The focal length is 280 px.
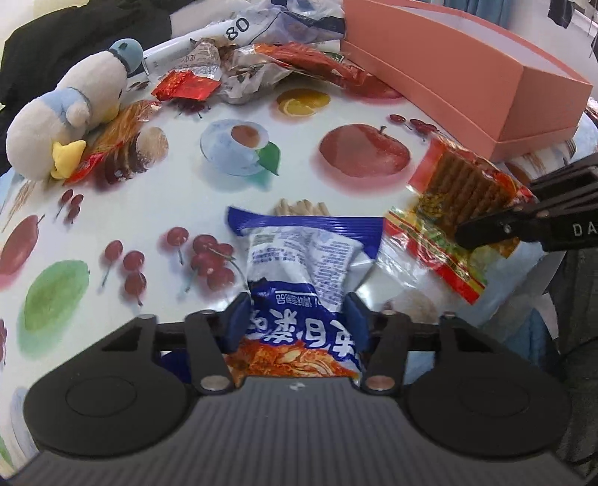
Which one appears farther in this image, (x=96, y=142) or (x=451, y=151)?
(x=96, y=142)

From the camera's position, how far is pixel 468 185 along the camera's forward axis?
0.148 meters

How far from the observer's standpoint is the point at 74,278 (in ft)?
0.559

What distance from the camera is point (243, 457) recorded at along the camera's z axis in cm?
3.8

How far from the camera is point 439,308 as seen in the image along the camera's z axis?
155 mm

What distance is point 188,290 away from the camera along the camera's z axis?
0.166 m

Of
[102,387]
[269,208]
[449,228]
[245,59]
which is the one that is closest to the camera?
[102,387]

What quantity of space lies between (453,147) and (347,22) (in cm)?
34.7

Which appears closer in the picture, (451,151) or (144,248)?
(451,151)

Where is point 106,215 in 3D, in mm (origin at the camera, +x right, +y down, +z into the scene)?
(-174, -17, 210)

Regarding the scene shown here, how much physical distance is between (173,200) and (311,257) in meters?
0.135

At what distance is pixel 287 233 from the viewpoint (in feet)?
0.515

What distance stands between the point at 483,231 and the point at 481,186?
27 millimetres

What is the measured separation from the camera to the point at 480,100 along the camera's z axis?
206 millimetres

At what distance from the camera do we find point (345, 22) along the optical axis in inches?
14.00

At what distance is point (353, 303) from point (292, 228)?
0.193 ft

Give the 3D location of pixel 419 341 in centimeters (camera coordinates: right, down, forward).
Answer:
(4.2, 3.7, 8.5)
